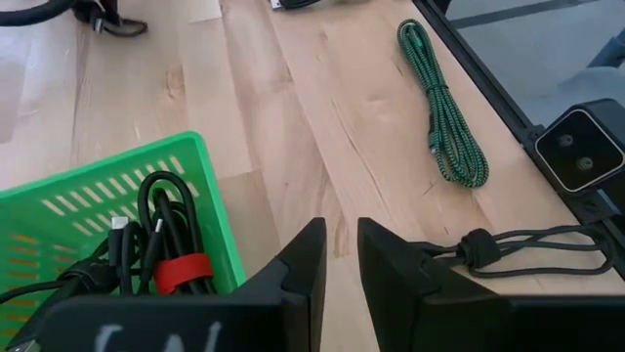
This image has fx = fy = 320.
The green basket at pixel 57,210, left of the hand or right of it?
Left, I think.

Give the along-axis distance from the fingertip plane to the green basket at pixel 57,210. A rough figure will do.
It's 6cm.

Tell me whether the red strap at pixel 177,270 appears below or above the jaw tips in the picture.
In the picture, the red strap at pixel 177,270 is below the jaw tips.

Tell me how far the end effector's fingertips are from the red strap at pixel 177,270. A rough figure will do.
Approximately 10cm.

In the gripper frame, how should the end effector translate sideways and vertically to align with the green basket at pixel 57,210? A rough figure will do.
Go 15cm to the left and 2cm down.

